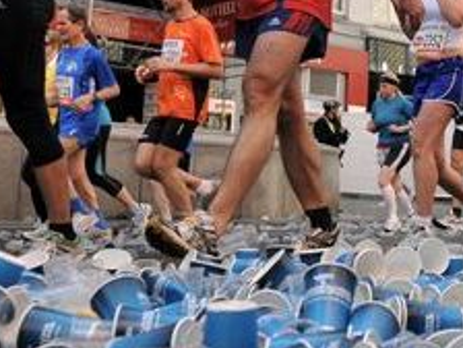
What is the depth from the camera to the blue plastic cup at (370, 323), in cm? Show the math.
Edges: (347, 325), (400, 324)
Real size parallel to the image plane ~ 12.2 cm
Size in the image = sqrt((400 - 347)**2 + (325 - 324)**2) = 53 px
Focal length ~ 950 px
Distance from the camera = focal length * real size / size in the image = 950 * 12.2 / 53 = 218.7 cm
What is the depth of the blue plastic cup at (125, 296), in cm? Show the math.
Edges: (89, 303), (146, 288)
Real size parallel to the image plane ~ 14.7 cm
Size in the image = sqrt((146 - 89)**2 + (303 - 288)**2) = 59 px
Distance from the camera = focal length * real size / size in the image = 950 * 14.7 / 59 = 236.7 cm
